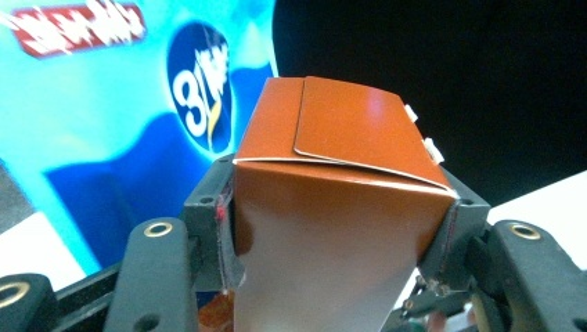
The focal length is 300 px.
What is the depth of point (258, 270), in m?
0.089
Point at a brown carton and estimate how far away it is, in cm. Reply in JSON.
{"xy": [345, 195], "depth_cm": 7.5}
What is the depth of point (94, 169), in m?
0.088
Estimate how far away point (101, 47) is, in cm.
8.8
